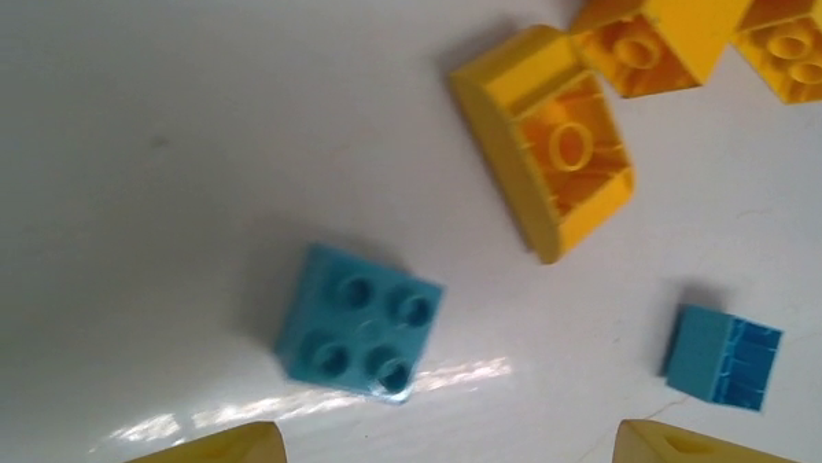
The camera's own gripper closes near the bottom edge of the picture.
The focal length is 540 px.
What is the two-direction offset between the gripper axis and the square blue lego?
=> Approximately 2cm to the left and 0cm up.
